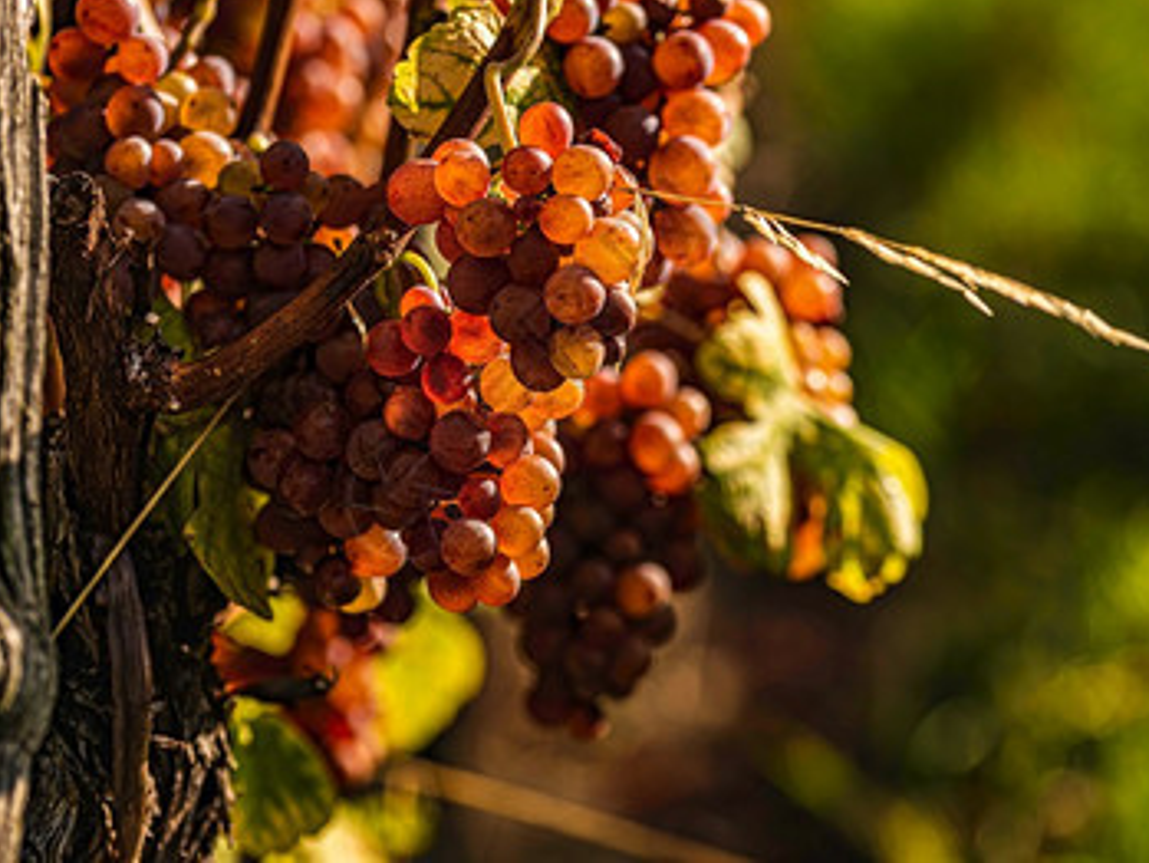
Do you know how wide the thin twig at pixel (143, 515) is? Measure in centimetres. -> 0.2 centimetres
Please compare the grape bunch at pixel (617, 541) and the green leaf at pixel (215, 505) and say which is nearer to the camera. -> the green leaf
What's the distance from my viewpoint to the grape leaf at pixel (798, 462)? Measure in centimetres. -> 73.3 centimetres
